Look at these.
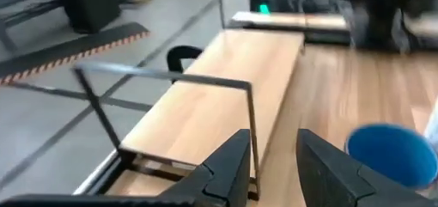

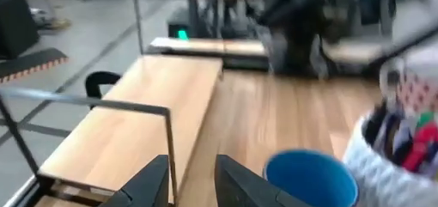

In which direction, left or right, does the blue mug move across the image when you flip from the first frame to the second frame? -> left
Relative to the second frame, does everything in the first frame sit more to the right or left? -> right
